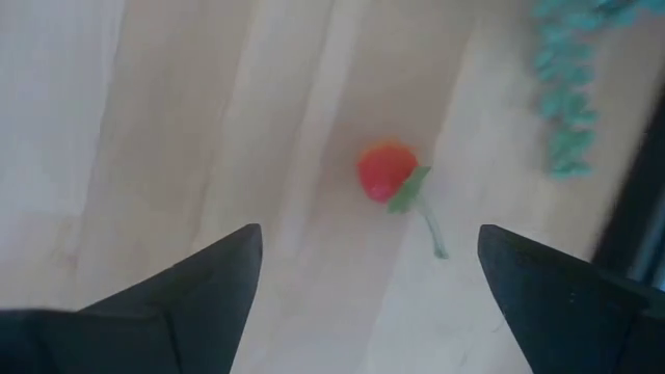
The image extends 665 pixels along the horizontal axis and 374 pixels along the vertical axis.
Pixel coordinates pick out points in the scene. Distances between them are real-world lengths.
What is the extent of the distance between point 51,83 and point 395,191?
5.86 inches

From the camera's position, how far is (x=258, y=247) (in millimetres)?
97

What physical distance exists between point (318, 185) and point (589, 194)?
5.43 inches

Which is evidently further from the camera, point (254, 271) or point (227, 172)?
point (227, 172)

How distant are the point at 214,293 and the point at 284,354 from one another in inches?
4.42

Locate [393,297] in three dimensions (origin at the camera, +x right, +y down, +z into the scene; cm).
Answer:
(3.1, 5.4, 16.7)

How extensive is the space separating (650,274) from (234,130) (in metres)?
0.218

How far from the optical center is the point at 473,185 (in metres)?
0.161

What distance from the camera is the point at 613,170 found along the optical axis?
169 mm

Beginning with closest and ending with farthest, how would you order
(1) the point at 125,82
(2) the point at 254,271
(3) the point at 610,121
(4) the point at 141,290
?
1. (4) the point at 141,290
2. (2) the point at 254,271
3. (1) the point at 125,82
4. (3) the point at 610,121

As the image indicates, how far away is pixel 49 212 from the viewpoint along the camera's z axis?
0.141m

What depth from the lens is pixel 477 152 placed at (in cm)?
15.9

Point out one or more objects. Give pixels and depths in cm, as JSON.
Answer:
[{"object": "green stem", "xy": [433, 231], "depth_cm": 16.3}]

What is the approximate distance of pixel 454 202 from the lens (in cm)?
16.2

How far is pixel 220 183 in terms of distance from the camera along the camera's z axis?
148 mm

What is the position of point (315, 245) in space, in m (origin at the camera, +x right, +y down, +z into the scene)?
(-0.008, 0.027, 0.158)

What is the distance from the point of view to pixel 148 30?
5.27 inches
